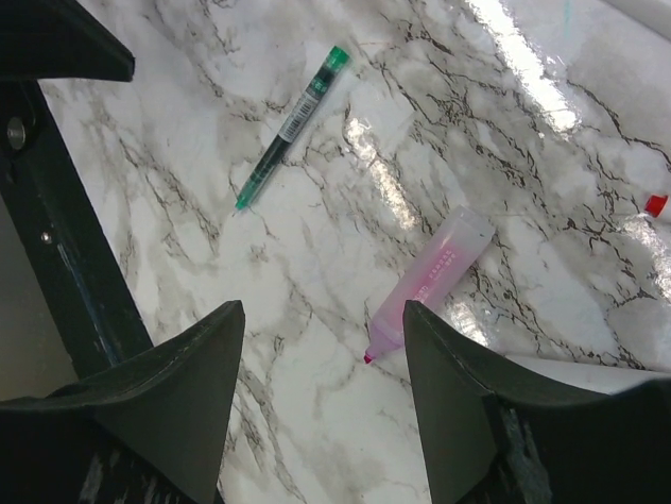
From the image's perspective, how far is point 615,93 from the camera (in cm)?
17.3

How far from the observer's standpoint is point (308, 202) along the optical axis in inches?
9.98

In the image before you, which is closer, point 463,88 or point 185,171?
point 463,88

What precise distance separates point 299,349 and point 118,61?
0.197m

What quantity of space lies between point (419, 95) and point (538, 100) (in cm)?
5.7

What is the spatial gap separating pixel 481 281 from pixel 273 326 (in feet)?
0.457

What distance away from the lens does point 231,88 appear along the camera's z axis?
0.271m

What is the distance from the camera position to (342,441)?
10.39 inches

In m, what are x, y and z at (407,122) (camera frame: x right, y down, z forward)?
(0.038, -0.067, 0.218)

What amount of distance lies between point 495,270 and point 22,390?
0.518m

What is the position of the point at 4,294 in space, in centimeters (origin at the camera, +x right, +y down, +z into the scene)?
(-36.3, 4.6, 45.5)

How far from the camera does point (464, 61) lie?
201 mm

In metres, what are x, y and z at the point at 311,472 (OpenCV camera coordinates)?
(-0.016, 0.149, 0.279)

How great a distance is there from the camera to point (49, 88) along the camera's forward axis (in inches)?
14.62

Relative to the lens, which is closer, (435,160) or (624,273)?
(624,273)

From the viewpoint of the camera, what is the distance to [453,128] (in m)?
0.207

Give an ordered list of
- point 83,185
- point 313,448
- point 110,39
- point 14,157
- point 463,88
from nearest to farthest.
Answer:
point 463,88
point 110,39
point 313,448
point 83,185
point 14,157

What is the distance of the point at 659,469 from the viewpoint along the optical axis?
0.034 meters

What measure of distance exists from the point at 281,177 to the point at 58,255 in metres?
0.267

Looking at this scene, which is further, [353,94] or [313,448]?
[313,448]

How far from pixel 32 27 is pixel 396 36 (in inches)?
7.06

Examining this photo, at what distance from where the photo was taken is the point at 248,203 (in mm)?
276

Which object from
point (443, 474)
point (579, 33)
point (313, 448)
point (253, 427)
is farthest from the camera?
point (253, 427)
